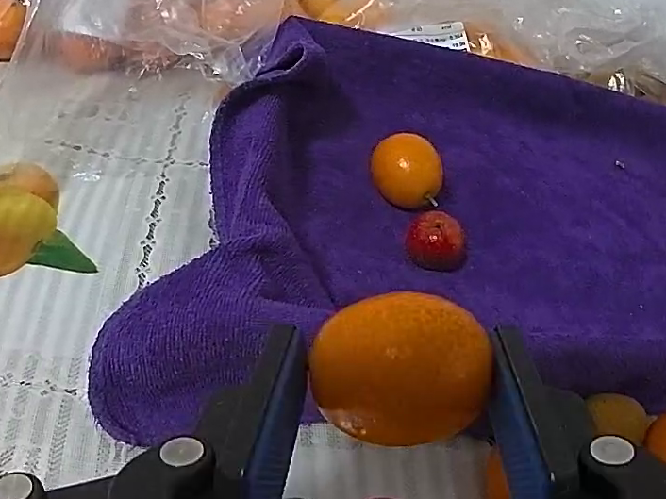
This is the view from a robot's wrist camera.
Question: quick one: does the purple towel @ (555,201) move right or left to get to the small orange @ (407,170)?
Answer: left

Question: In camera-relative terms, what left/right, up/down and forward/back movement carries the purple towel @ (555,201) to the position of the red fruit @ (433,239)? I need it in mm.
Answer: left 69; down 14; back 70

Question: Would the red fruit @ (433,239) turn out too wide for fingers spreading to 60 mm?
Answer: No

